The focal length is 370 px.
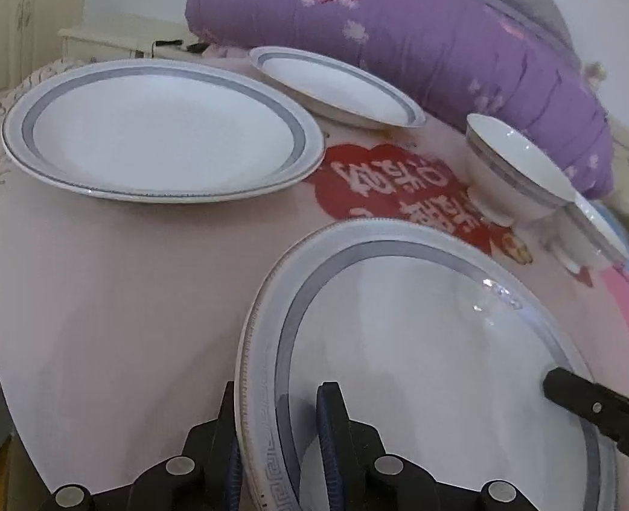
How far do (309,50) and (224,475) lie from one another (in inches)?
30.95

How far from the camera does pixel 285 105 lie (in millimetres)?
259

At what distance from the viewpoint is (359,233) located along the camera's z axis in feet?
0.543

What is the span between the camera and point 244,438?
8.5 centimetres

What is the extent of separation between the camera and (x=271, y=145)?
0.764 ft

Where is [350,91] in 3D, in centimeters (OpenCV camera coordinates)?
(4.3, -18.4, 40.1)

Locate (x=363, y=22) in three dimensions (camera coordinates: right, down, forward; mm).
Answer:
(100, -436, 617)

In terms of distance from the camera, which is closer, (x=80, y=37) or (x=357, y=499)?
(x=357, y=499)

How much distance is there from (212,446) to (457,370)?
125mm

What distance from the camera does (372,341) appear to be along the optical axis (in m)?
0.151

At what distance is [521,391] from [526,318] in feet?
0.131

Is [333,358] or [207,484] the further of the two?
[333,358]

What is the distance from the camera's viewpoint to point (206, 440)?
79 mm

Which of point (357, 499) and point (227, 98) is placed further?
point (227, 98)

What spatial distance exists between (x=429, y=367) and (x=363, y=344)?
0.119ft

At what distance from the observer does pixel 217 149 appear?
21.9 cm

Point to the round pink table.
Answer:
(97, 300)

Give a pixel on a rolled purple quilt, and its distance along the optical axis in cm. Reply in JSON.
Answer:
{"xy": [399, 17], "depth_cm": 60.0}

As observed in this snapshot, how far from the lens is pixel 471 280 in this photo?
18.0cm
